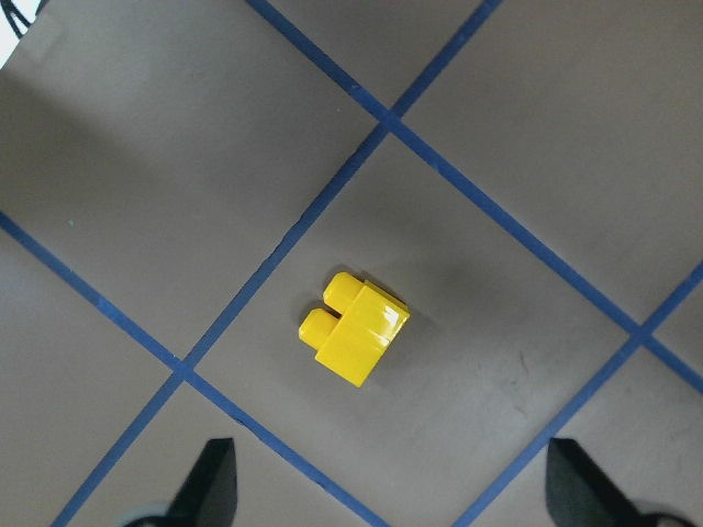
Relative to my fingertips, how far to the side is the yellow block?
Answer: left 0.7 inches
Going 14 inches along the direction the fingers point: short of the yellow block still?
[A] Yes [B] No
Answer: [B]
